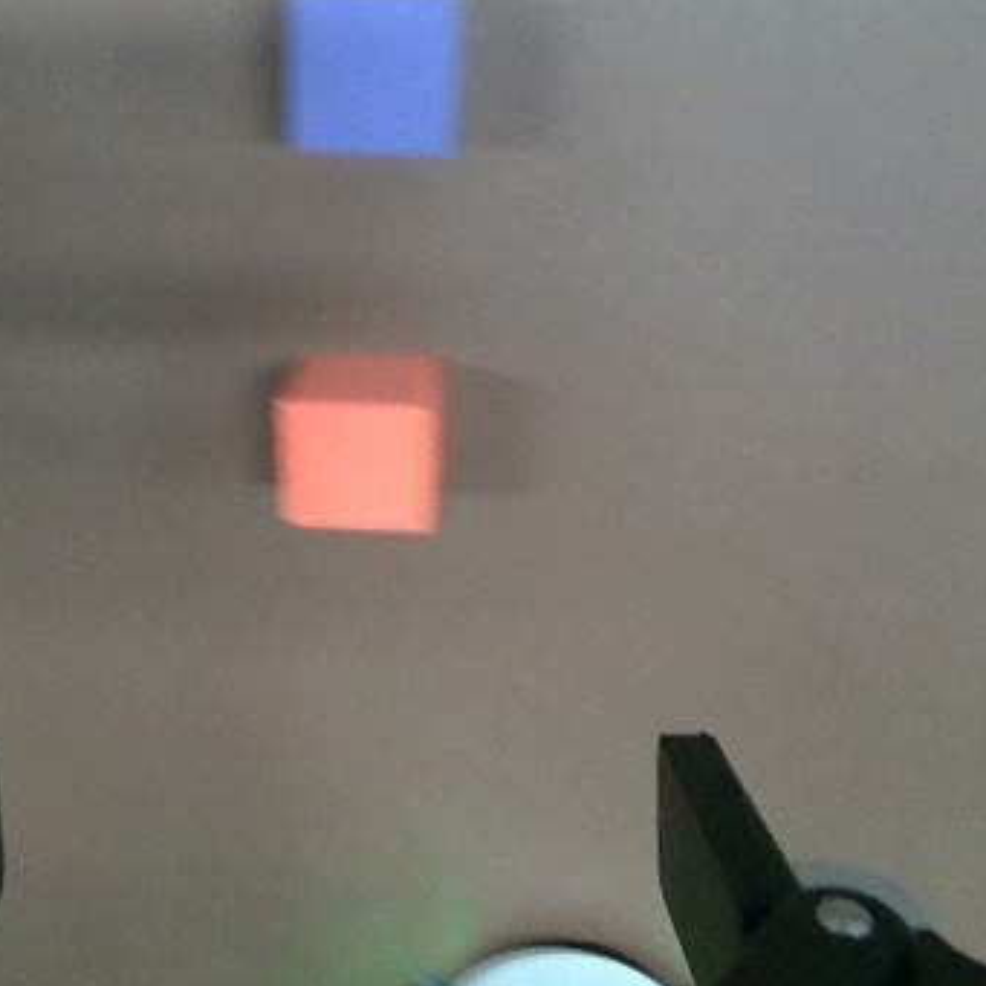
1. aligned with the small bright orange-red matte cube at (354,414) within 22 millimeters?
Yep.
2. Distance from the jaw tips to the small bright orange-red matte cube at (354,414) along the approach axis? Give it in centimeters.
32.0
